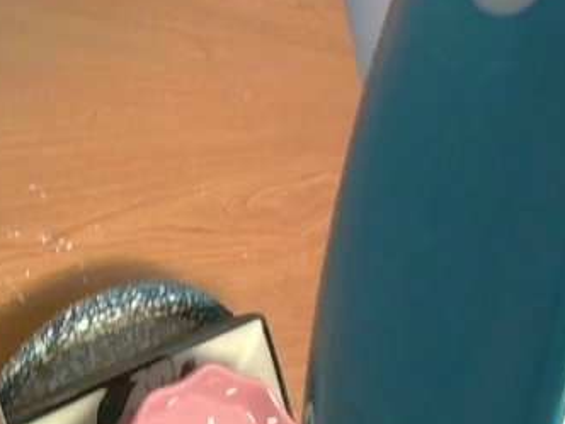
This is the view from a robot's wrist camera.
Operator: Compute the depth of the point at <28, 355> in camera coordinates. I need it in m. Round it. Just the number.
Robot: 0.32
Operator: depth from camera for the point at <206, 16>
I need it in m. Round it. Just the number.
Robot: 0.54
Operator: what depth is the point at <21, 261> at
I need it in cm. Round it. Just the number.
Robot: 36
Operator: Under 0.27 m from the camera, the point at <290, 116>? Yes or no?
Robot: no
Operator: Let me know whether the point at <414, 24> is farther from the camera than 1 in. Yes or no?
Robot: yes
